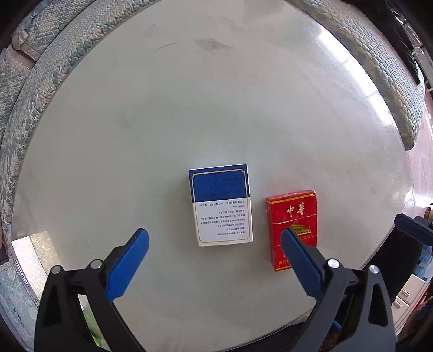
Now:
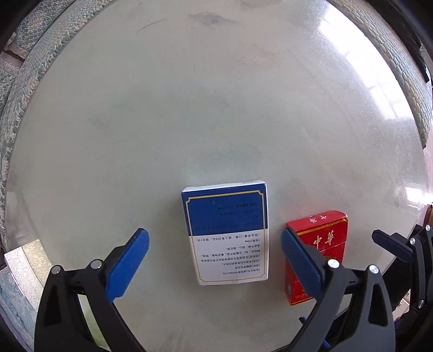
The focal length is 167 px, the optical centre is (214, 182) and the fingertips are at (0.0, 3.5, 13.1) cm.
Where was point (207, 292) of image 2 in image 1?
[205, 255]
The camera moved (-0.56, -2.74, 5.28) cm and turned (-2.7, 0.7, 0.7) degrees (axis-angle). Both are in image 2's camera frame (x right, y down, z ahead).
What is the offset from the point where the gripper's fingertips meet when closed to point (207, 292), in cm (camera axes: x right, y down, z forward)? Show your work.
Match in image 1: (205, 255)
Lens distortion: too large to triangulate
Estimated depth ≈ 14.9 cm
Right of the camera ≈ -0.7 cm
Down from the camera ≈ 11.7 cm
From the fingertips = (right, down, depth) - fingertips = (-0.7, 11.7, 14.9) - (0.0, 3.5, 13.1) = (-0.7, 8.2, 1.8) cm
Between the fingers? no
